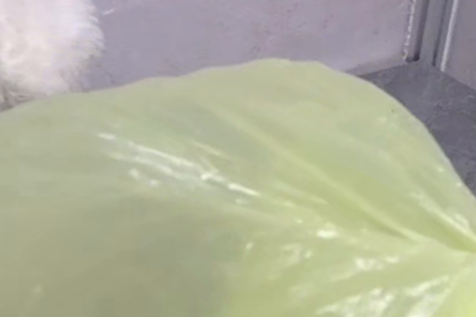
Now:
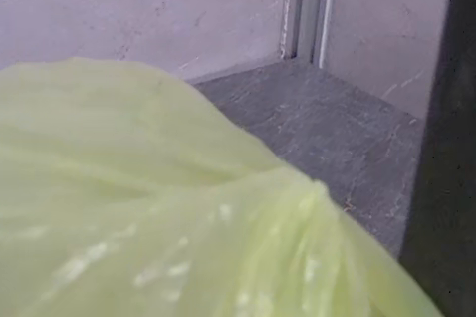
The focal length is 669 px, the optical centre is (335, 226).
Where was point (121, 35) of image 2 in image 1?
[254, 36]
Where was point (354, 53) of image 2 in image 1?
out of view
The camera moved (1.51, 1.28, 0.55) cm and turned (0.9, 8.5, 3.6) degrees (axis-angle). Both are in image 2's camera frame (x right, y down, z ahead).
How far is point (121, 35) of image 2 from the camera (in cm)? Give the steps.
Same point in image 1: (254, 36)
Lens distortion: small, but non-square pixels can throw off triangulation
Depth: about 58.5 cm
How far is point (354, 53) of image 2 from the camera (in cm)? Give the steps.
Same point in image 1: out of view, so can't triangulate
Depth: about 70.8 cm
